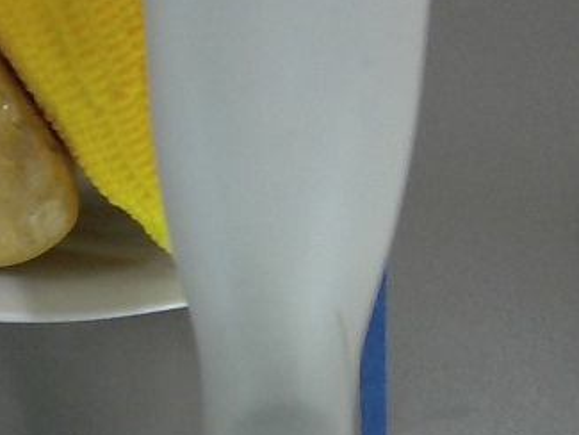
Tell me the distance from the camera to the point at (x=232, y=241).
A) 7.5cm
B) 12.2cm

B

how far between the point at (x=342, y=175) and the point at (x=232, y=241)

1.9cm

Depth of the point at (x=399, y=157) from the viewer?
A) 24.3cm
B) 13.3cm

B

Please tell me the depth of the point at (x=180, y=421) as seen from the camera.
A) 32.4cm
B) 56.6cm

A

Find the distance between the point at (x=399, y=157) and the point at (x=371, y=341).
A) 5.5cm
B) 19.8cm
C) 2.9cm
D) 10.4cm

B

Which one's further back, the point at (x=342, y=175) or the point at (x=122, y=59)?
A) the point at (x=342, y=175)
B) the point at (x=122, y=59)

B

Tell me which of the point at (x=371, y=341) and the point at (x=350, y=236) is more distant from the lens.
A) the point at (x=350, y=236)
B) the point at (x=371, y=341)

B

